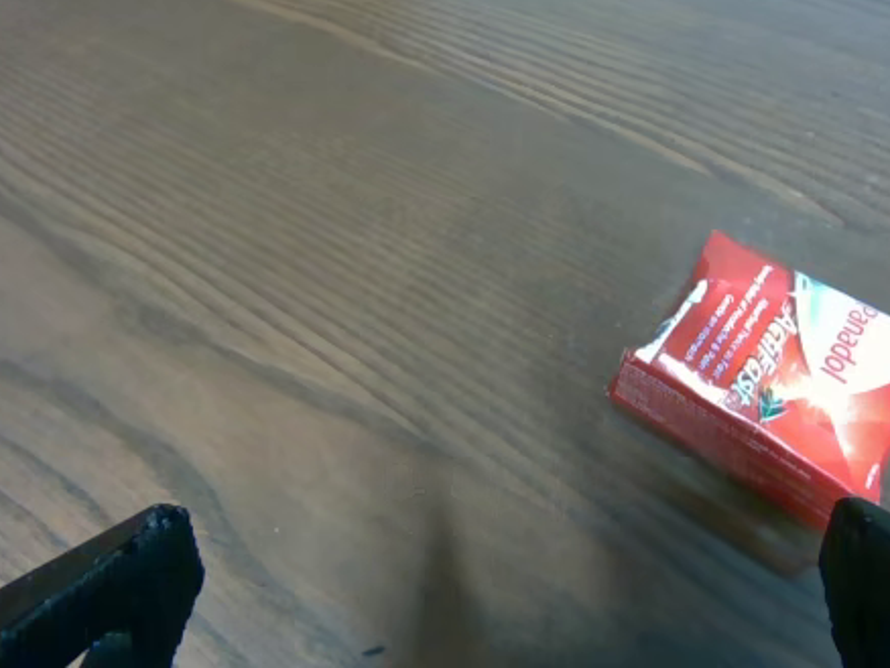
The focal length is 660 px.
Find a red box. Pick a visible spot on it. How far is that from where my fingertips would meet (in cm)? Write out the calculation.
Where the fingertips would meet: at (487, 536), depth ~ 9.5 cm
Red box: at (777, 376), depth ~ 20.3 cm
Forward = object depth - fingertip depth = 20.3 - 9.5 = 10.8 cm
Right of the fingertips ~ 8.8 cm
Down from the fingertips ~ -1.1 cm
Distance = sqrt(forward**2 + right**2 + down**2) = sqrt(10.8**2 + 8.8**2 + (-1.1)**2) = 14.0 cm
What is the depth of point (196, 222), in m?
0.289
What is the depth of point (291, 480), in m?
0.218
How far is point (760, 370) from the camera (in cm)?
20.4
